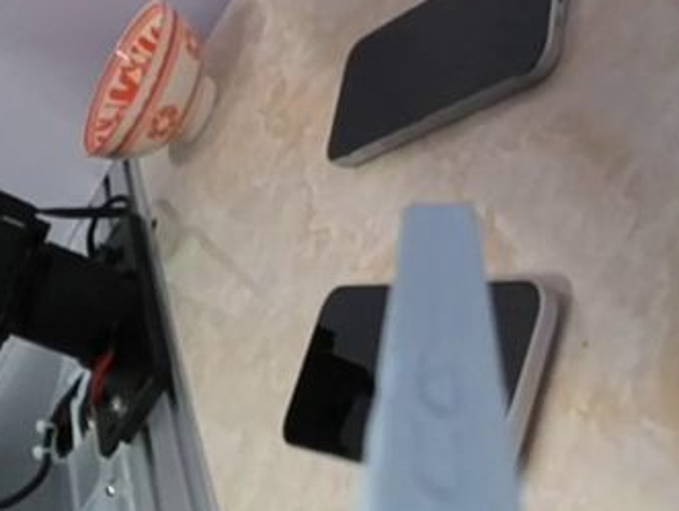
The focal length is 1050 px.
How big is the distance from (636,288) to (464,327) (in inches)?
8.24

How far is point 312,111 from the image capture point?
553mm

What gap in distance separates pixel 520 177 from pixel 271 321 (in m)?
0.17

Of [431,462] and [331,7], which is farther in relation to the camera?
[331,7]

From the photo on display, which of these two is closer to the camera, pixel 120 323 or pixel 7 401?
pixel 120 323

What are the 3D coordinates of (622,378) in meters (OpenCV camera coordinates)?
(0.082, 0.036, 0.295)

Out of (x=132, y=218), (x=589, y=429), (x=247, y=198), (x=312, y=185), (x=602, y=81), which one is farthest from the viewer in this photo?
(x=132, y=218)

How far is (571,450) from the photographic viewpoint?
0.30 m

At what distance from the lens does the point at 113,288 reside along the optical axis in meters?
0.64

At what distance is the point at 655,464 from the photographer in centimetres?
27.3

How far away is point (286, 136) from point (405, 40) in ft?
0.40

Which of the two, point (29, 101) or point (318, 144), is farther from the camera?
point (29, 101)

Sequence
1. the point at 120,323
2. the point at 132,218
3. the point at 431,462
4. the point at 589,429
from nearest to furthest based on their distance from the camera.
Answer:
the point at 431,462 < the point at 589,429 < the point at 120,323 < the point at 132,218

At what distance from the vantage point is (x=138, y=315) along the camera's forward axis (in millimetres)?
625

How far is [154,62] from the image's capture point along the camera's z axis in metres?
0.65

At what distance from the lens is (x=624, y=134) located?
334 millimetres

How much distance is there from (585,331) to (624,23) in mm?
115

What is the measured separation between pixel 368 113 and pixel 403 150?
31 millimetres

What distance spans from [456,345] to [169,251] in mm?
569

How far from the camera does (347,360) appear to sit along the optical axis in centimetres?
41.6

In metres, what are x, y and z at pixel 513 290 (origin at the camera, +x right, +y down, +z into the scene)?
(0.056, 0.011, 0.335)

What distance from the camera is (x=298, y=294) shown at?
0.48 meters

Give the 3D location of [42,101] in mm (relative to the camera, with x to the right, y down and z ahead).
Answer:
(-232, -118, 799)
